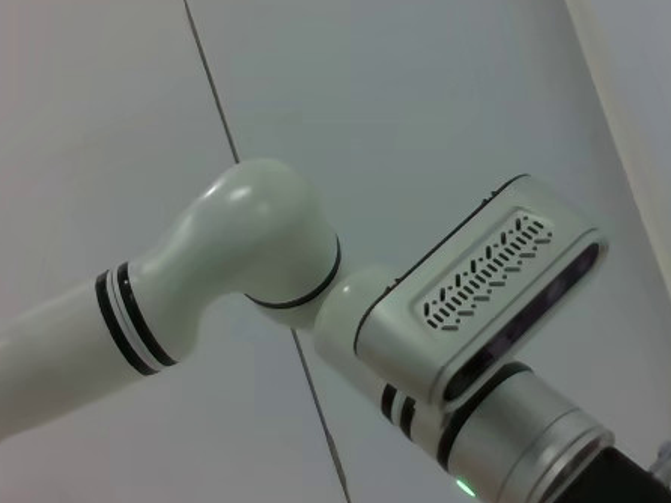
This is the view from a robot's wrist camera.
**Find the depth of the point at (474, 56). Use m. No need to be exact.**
0.90

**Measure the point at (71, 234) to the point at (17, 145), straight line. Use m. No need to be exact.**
0.09

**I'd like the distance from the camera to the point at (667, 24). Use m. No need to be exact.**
0.82

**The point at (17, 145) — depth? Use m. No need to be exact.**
0.80

